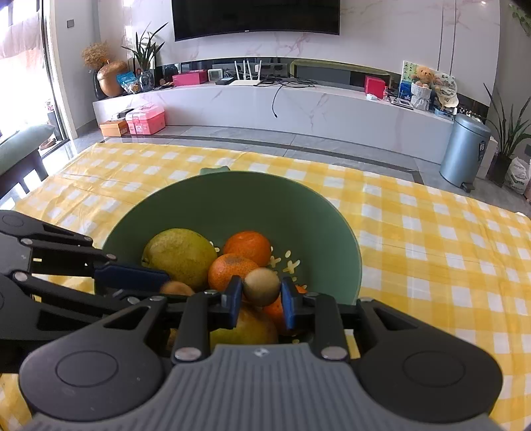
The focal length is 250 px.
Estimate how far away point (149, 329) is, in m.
0.068
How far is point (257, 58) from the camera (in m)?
1.504
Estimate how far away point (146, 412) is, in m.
0.034
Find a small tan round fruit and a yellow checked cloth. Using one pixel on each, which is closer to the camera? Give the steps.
Small tan round fruit: pixel (261, 283), depth ≈ 13.8 cm
Yellow checked cloth: pixel (448, 259), depth ≈ 24.6 cm
Compare the depths: 13.8 < 24.6
Closer to the camera: small tan round fruit
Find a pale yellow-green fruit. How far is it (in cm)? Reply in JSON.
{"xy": [183, 253], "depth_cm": 19.3}
